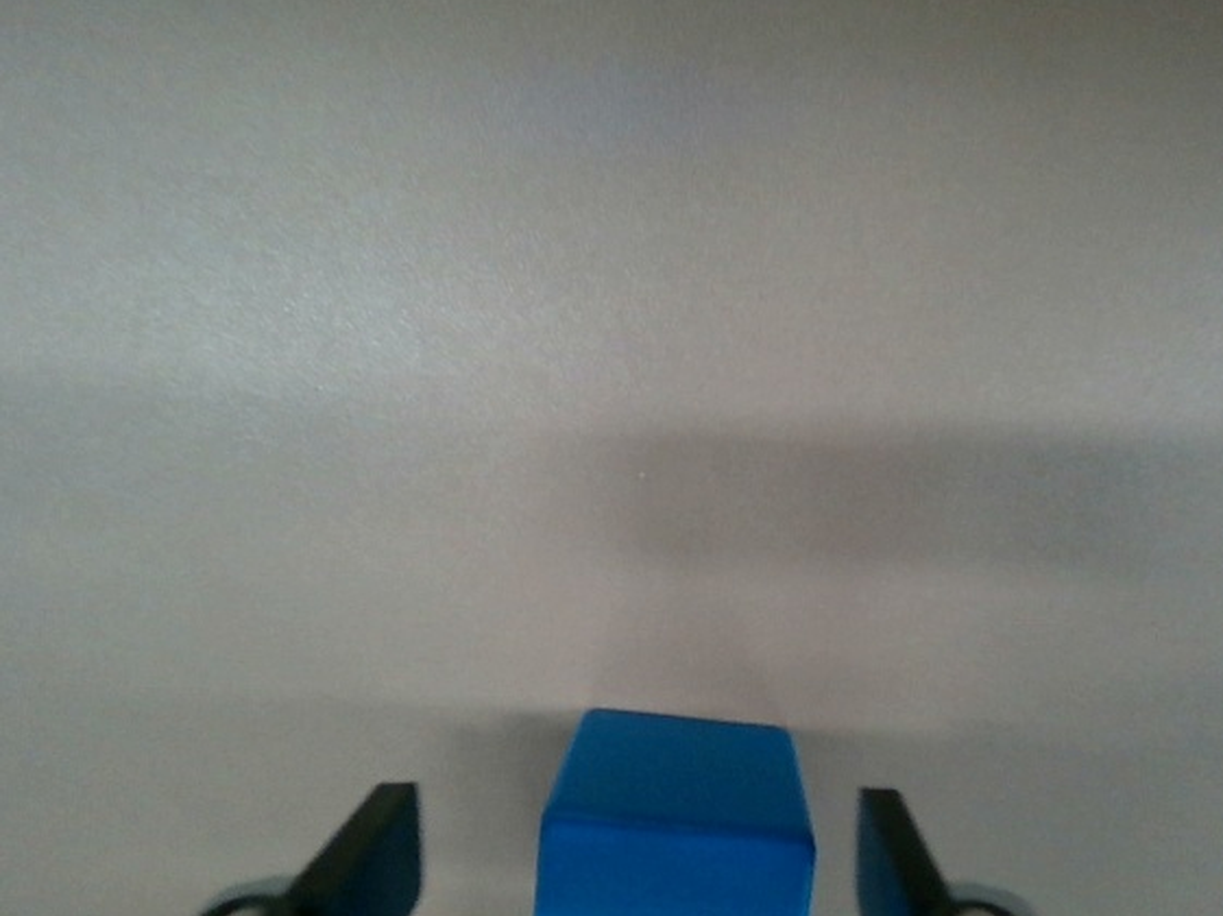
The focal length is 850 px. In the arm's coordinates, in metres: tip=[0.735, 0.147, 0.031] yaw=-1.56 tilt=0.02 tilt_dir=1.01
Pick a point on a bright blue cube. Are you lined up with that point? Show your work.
Bright blue cube: pixel (672, 875)
Going straight down, the gripper lands at: (647, 816)
Gap right in the image ≈ 0.005 m
Gap up in the image ≈ -0.006 m
Image right, in the arm's axes = (cos(yaw), sin(yaw)) = (cos(-1.56), sin(-1.56)) = (0.011, -1.000)
Image up, in the arm's axes = (-sin(yaw), cos(yaw)) = (1.000, 0.011)
Move = gap right × image right + gap up × image up = 0.005 × (0.011, -1.000) + (-0.006) × (1.000, 0.011) = (-0.006, -0.005) m
Target = tip + move = (0.735, 0.147) + (-0.006, -0.005) = (0.729, 0.142) m
Length of the move = √((-0.006)² + (-0.005)²) = 0.008 m
Lined up (within 0.02 m)? 0.008 < 0.02, so yes
